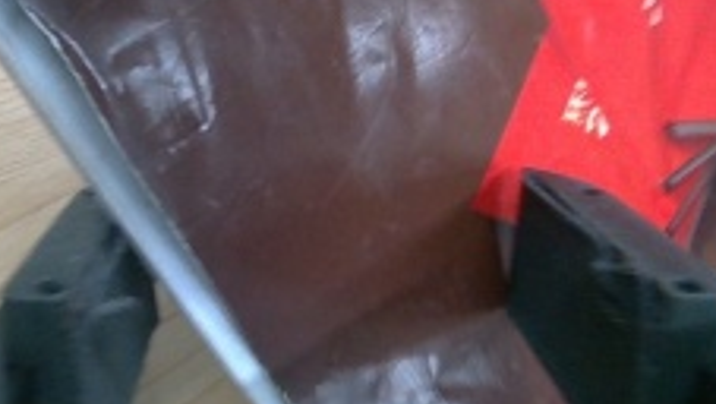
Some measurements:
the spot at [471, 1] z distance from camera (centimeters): 10
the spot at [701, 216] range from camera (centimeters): 13
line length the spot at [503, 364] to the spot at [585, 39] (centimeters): 5
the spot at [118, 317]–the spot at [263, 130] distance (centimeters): 3
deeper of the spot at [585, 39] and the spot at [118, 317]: spot at [585, 39]
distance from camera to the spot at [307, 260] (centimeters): 9
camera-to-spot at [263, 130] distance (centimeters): 8
